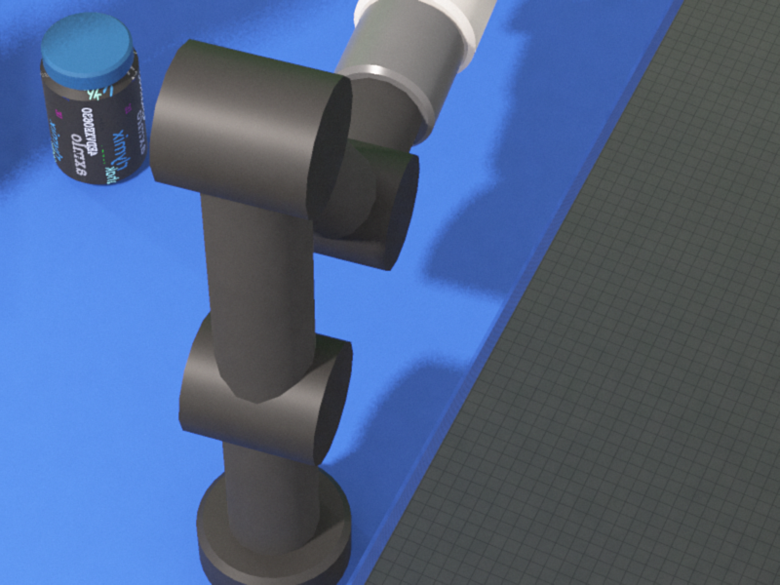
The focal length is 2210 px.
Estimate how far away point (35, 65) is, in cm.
150.5
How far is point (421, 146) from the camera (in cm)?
146.5
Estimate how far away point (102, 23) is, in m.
1.38
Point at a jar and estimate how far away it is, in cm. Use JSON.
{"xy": [94, 97], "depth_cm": 137.1}
